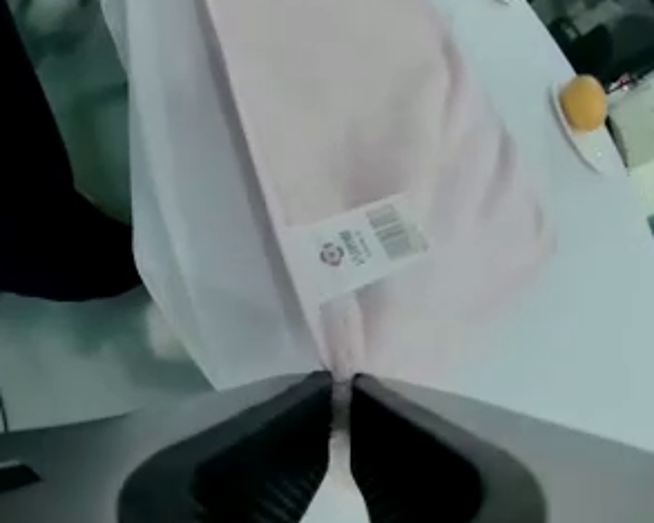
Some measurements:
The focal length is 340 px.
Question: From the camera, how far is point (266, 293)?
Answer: 17.0 cm

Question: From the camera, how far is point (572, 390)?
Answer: 26.7 cm

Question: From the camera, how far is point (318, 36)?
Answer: 21.6 cm

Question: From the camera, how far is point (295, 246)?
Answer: 17.7 cm

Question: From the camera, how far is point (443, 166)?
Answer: 23.0 cm

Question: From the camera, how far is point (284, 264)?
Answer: 17.4 cm

